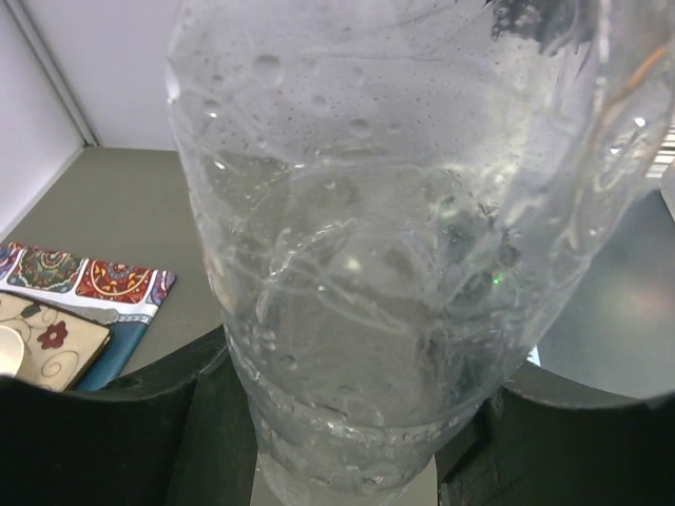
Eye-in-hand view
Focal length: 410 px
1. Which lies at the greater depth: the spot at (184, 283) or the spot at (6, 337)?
The spot at (184, 283) is further.
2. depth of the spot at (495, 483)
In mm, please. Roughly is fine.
Estimated at 80 mm.
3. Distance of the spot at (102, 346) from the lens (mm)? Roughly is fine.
Roughly 523 mm from the viewpoint.
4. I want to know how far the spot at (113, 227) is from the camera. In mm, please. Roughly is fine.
Roughly 690 mm from the viewpoint.
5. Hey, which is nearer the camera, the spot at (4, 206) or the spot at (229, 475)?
The spot at (229, 475) is nearer.
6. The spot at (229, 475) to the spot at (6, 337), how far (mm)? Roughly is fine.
519 mm or so.
